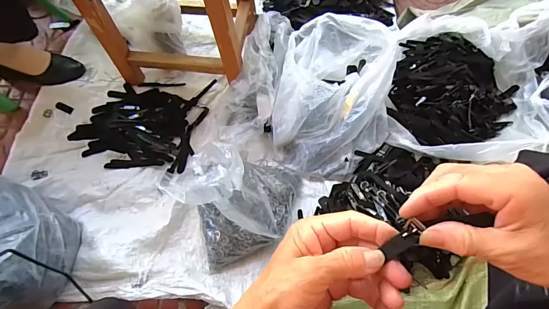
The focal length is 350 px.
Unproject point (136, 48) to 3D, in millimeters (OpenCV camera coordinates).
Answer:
(-326, -251, 856)

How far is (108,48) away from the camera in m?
0.808

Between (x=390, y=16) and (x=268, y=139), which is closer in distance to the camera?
(x=268, y=139)

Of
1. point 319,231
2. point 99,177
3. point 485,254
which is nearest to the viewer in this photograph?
point 485,254

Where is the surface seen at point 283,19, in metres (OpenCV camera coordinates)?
(0.026, -0.338, 0.878)

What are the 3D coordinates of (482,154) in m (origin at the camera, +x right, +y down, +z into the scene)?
(0.406, -0.001, 0.658)

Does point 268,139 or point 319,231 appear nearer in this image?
point 319,231

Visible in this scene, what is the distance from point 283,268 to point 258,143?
0.567 metres

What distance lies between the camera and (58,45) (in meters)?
0.998

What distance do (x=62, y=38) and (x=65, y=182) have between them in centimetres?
45.6

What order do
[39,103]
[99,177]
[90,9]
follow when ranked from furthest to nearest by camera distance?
[39,103] > [99,177] > [90,9]

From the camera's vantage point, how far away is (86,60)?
94.6 centimetres

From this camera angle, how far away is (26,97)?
92.2 centimetres

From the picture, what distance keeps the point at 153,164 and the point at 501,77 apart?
84.0cm

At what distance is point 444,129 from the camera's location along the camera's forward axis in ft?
2.396

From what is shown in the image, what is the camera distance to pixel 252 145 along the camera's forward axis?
2.600ft

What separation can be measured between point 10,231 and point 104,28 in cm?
42.7

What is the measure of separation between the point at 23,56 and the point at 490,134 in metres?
1.095

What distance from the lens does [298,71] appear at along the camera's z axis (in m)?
0.755

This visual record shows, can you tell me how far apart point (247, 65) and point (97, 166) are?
40.2cm

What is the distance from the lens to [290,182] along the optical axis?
0.732m

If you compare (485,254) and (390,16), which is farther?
(390,16)

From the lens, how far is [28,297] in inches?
24.76
